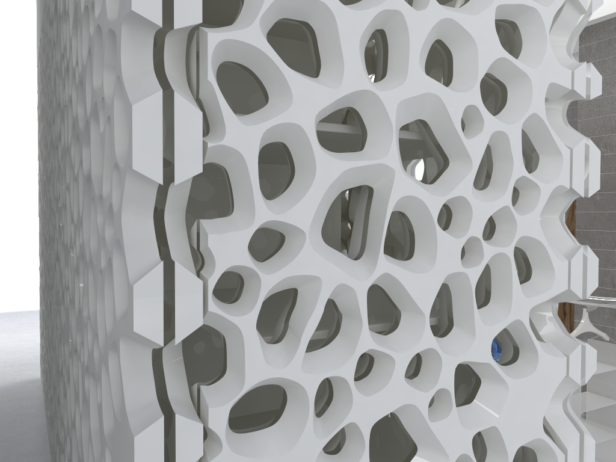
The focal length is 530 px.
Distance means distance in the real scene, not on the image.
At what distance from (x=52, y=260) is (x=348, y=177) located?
2694mm

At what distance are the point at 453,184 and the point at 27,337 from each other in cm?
731

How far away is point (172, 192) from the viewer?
38.5 inches

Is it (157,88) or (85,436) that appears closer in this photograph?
(157,88)

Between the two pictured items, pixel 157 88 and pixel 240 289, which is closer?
pixel 157 88

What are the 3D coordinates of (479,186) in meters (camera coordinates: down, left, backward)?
(-0.12, -0.44, -1.39)

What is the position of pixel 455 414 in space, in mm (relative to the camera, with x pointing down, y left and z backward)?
(429, -344, -1248)

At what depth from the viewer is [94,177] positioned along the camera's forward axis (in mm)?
1385

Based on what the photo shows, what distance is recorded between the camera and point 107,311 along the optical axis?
1.20 m

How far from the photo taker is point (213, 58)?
0.96 m

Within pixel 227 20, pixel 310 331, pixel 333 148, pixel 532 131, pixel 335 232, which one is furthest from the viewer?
pixel 335 232

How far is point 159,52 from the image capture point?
3.68ft

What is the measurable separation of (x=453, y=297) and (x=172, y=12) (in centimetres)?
89

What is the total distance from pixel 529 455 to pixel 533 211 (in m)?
0.69

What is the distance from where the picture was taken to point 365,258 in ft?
3.81

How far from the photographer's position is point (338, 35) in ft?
3.52

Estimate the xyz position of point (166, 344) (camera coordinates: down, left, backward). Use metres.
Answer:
(0.22, 0.27, -1.01)

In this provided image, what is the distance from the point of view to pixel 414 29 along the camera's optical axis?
1161mm

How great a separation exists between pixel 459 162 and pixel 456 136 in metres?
0.07

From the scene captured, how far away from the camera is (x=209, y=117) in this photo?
0.99 meters

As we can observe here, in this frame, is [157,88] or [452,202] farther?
[452,202]

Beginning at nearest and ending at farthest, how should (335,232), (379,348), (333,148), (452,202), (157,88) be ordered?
1. (157,88)
2. (379,348)
3. (452,202)
4. (333,148)
5. (335,232)

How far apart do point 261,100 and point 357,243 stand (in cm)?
99
